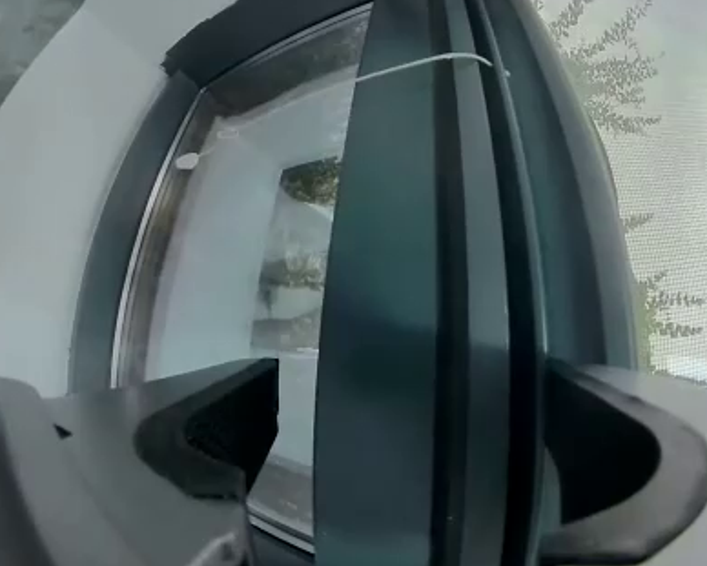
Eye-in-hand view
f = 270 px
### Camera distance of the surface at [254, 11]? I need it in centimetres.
About 36.0 centimetres.

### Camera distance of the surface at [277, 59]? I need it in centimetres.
About 45.9 centimetres.

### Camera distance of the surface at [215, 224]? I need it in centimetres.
About 52.3 centimetres.

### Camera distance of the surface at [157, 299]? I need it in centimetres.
About 52.8 centimetres.

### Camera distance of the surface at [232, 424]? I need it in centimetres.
About 7.4 centimetres.

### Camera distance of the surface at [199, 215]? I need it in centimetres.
About 55.2 centimetres.

